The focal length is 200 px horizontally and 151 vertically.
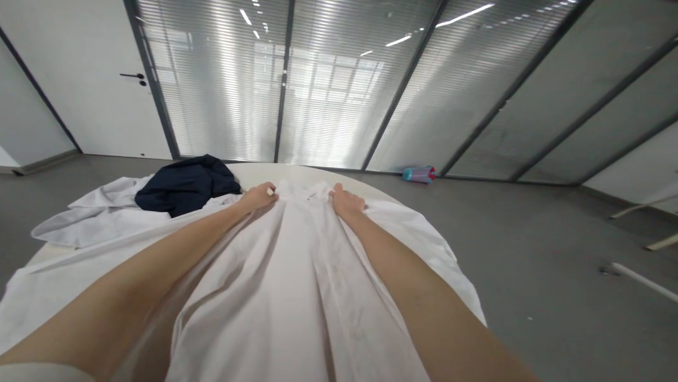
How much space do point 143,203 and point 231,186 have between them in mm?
198

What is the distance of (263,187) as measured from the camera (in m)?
0.469

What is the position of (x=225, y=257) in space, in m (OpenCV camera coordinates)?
(-0.174, 0.136, 0.286)

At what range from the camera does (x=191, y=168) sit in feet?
1.637

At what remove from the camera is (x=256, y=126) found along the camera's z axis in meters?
4.900

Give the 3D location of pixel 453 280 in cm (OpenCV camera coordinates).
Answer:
(18.8, 20.1, 39.2)

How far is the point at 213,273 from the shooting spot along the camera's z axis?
0.832ft

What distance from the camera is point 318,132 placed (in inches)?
238.26

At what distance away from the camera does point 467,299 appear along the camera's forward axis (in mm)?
369

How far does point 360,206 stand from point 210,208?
1.185 feet

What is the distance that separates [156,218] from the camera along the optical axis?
1.151 feet

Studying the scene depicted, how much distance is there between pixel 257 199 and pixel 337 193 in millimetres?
208

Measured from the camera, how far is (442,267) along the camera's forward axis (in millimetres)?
419

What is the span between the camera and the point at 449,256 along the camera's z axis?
0.466 meters

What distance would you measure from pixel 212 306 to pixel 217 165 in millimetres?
509

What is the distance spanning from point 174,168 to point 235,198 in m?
0.229

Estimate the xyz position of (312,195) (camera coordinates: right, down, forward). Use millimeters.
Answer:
(-74, 16, 551)
